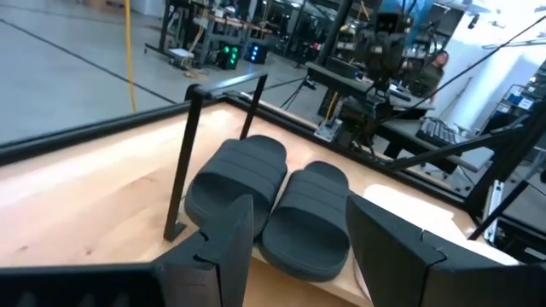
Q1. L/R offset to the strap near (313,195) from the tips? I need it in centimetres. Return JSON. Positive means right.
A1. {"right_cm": 3.1}

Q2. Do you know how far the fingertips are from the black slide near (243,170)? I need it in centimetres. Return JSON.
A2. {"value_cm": 21.1}

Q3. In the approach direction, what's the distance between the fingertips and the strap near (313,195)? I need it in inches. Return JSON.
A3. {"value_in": 7.0}

